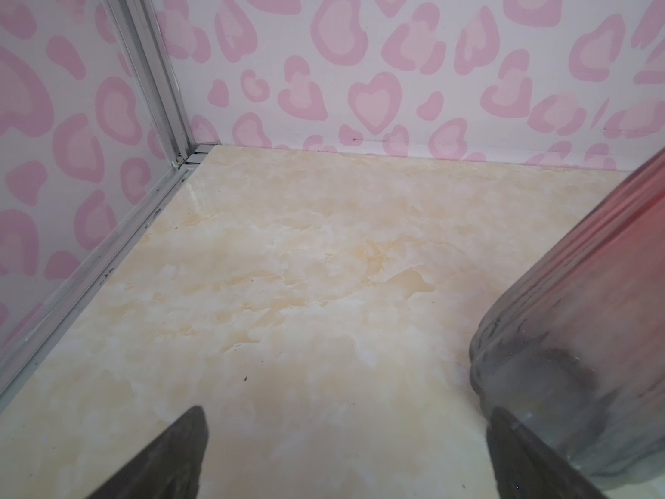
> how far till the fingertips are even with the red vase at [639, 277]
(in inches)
0.9 inches
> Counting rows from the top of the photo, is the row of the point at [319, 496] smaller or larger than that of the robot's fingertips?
Larger
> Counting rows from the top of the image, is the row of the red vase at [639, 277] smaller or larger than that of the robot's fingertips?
Smaller
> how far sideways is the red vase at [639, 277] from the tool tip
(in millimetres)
Right 103 millimetres
